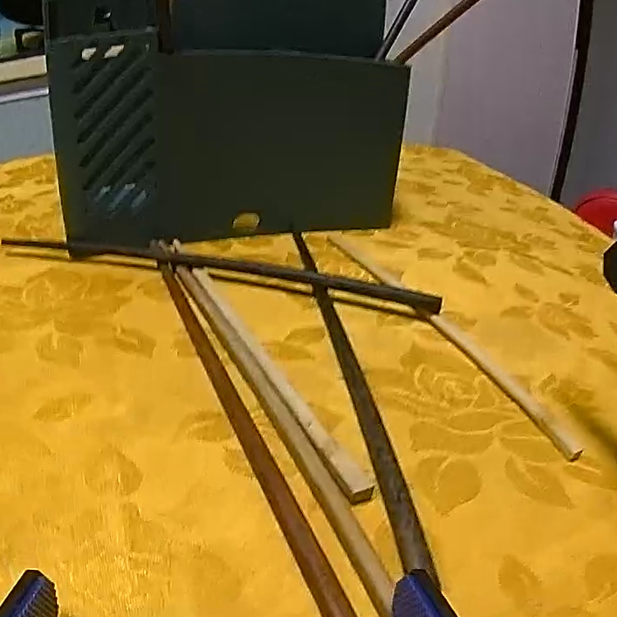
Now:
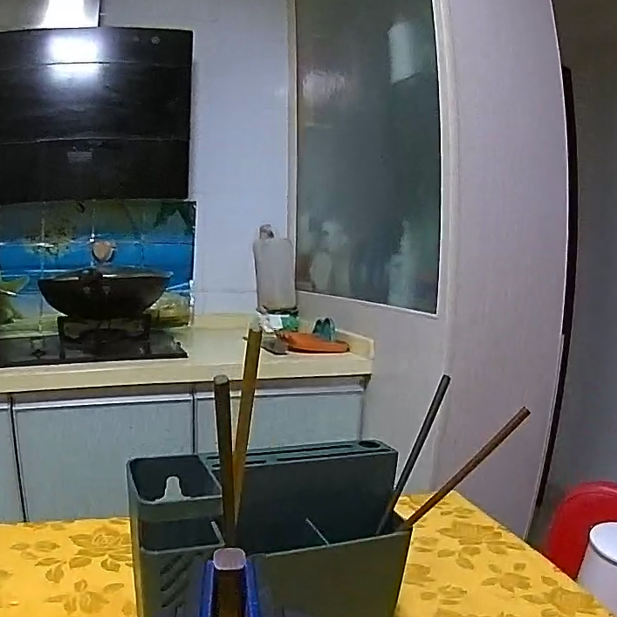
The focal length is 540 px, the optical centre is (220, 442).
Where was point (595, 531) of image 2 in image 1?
out of view
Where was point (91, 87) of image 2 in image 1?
out of view
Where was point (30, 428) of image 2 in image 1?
out of view
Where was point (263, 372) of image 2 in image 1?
hidden
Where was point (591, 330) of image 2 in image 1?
[603, 94]
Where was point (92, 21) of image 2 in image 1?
out of view
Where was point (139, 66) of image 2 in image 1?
out of view
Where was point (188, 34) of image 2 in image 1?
out of view
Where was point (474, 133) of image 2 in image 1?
out of view
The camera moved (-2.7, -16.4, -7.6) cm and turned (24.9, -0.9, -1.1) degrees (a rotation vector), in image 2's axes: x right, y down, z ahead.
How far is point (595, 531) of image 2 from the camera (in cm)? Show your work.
Same point in image 1: out of view, so can't triangulate
Depth by eye ≈ 64.1 cm
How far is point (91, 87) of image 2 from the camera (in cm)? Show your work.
Same point in image 1: out of view, so can't triangulate
Depth by eye ≈ 117.3 cm
